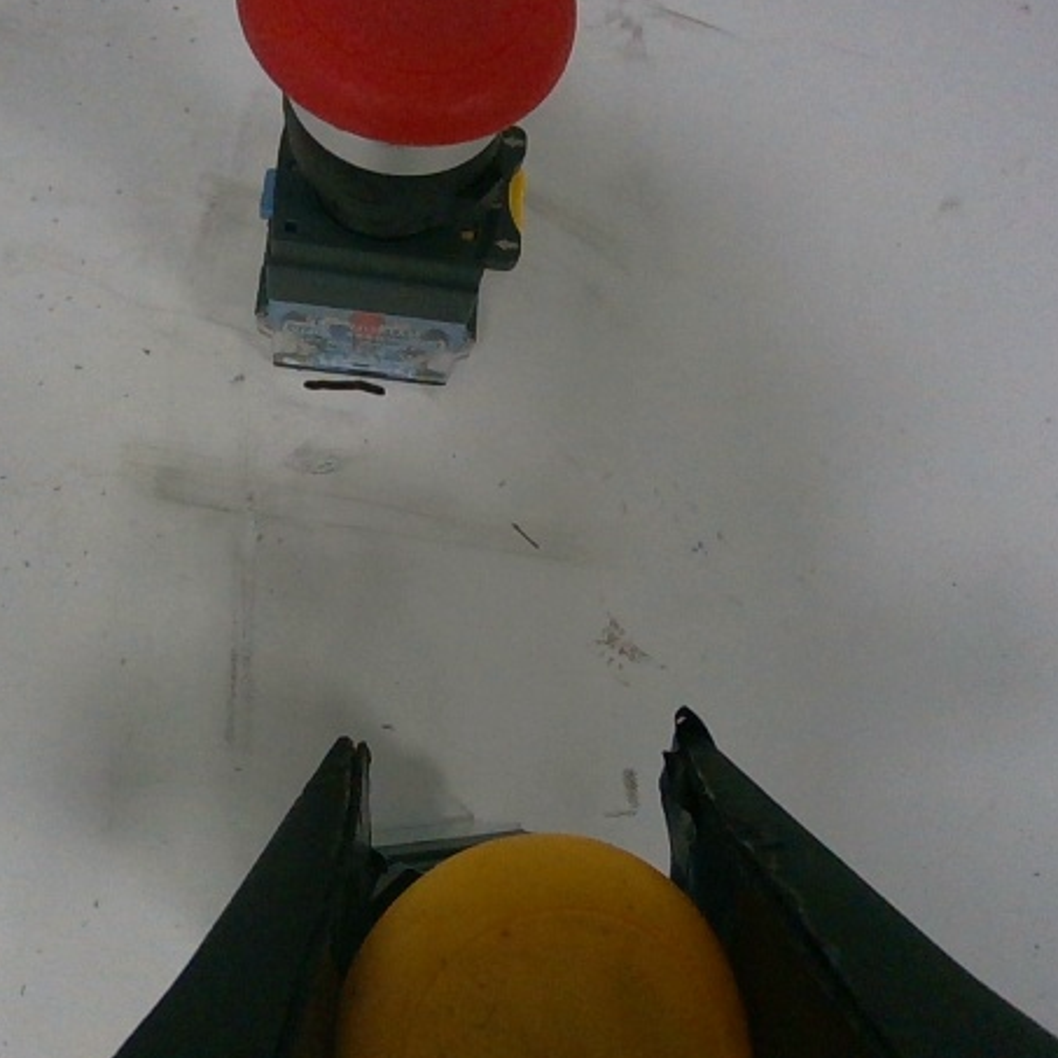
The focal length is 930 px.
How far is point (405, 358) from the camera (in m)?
0.161
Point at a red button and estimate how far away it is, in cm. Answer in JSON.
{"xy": [412, 59], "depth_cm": 10.1}
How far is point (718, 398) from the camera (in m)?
0.176
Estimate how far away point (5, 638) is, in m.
0.152
